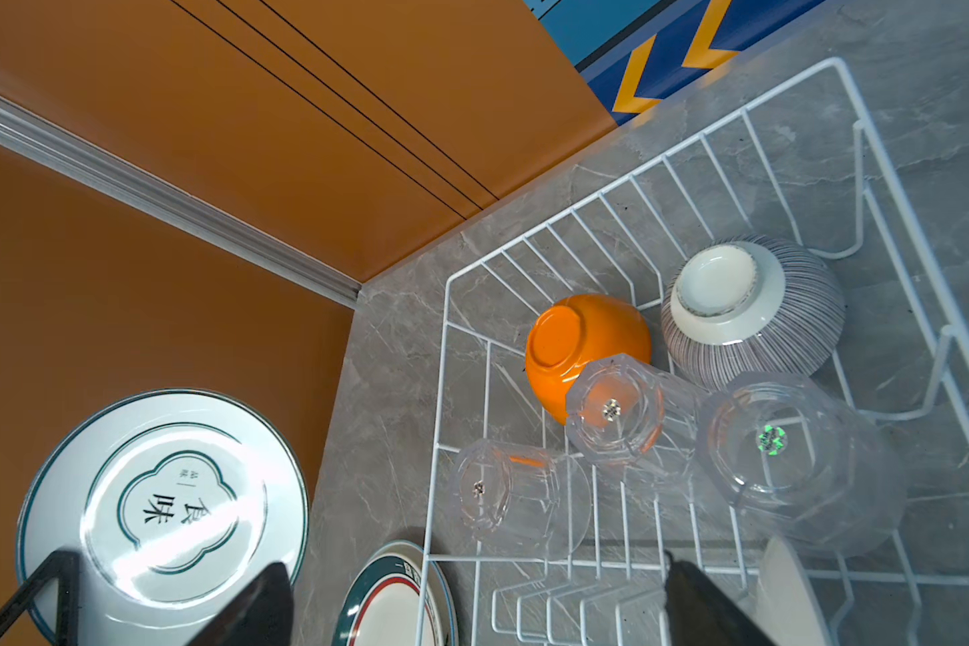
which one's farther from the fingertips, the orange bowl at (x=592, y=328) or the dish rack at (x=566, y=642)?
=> the dish rack
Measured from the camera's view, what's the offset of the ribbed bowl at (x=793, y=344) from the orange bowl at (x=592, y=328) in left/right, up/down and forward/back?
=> 98 mm right, then 9 mm down, then 90 mm back
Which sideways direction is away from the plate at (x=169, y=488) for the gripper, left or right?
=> right
